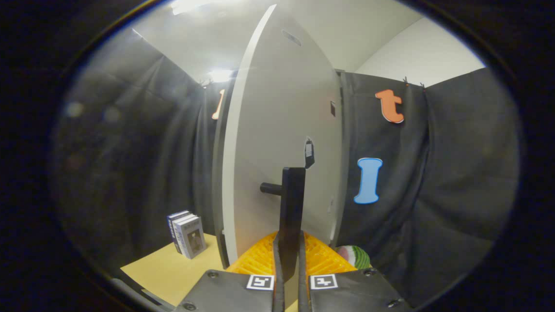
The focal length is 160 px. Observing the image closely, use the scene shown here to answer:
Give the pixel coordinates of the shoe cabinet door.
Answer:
(278, 134)

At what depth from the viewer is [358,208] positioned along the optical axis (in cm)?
77.8

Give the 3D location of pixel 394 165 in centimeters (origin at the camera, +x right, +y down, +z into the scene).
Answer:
(66.2, 4.7, 72.3)

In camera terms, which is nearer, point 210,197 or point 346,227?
point 346,227

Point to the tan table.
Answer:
(171,274)

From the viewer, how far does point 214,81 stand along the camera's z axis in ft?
3.644

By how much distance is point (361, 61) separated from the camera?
5.511 feet

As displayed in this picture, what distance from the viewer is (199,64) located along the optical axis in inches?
72.92

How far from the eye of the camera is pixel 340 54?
5.380 feet

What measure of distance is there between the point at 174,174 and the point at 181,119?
1.356 ft

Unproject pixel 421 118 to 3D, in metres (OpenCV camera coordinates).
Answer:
(0.848, -0.293, 0.633)

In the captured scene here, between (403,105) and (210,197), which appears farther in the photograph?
(210,197)

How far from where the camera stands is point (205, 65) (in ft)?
6.315

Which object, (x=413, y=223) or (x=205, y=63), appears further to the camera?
(x=205, y=63)

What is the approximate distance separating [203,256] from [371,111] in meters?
1.310

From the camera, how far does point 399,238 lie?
2.288 feet

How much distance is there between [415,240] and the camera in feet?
1.862

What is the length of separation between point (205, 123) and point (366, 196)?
1183 mm

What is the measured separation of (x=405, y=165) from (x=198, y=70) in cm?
298.0
